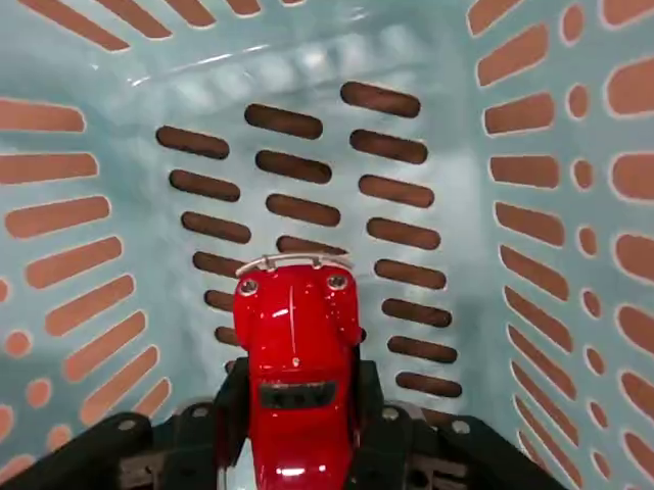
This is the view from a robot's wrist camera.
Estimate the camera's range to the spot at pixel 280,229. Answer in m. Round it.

0.20

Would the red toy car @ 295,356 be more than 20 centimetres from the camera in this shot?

no

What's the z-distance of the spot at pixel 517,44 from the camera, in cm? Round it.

13

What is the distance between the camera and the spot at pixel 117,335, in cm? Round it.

18

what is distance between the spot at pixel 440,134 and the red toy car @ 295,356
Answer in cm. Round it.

12

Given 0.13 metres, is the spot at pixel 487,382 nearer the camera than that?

no

